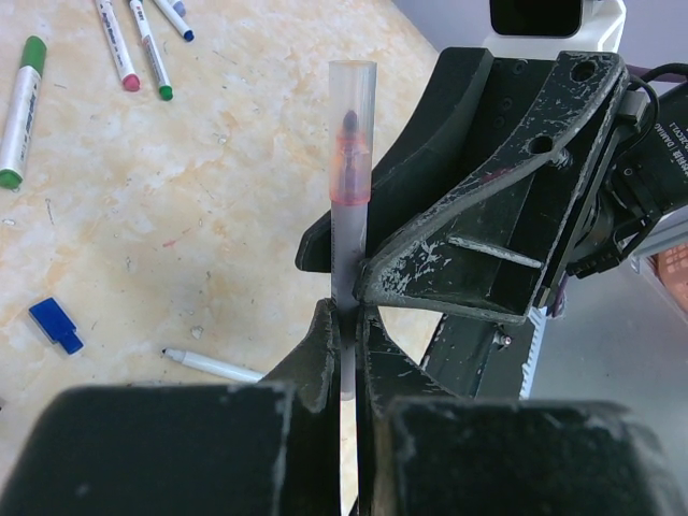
The depth at pixel (x=600, y=18) is 169 mm.
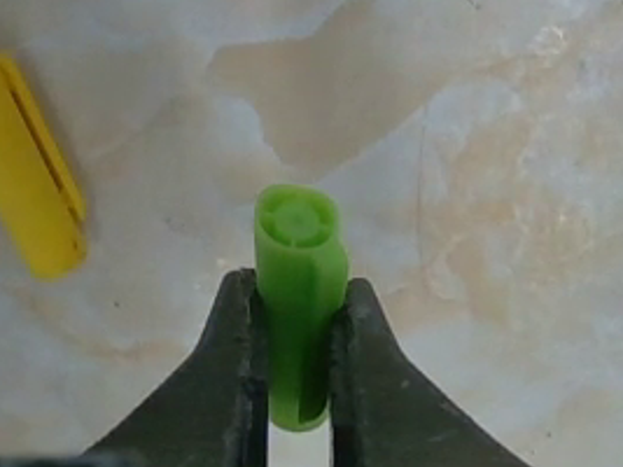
The depth at pixel (x=327, y=141) is 169 mm.
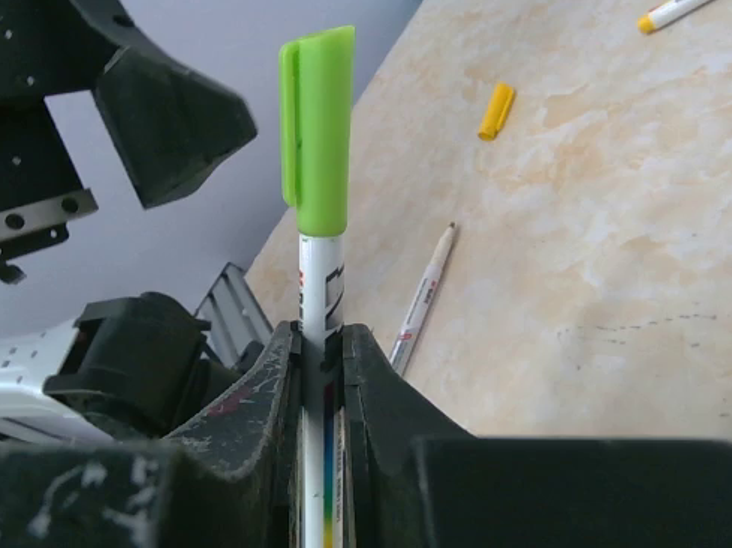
The depth at pixel (x=129, y=199) is 645 mm.
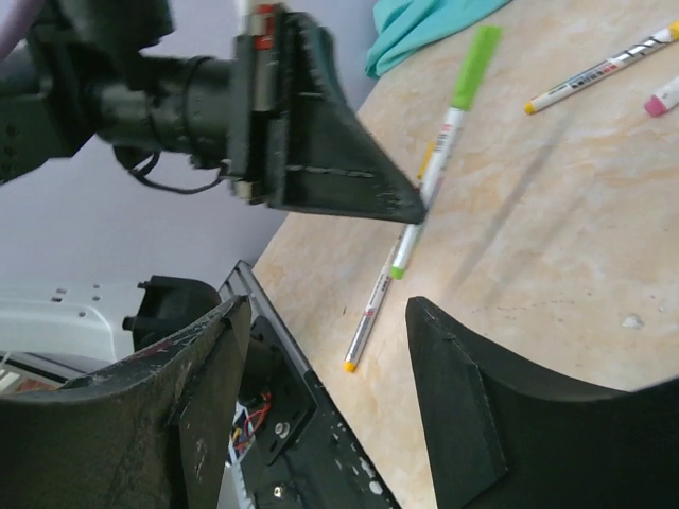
The depth at pixel (x=213, y=146) is 233 mm.
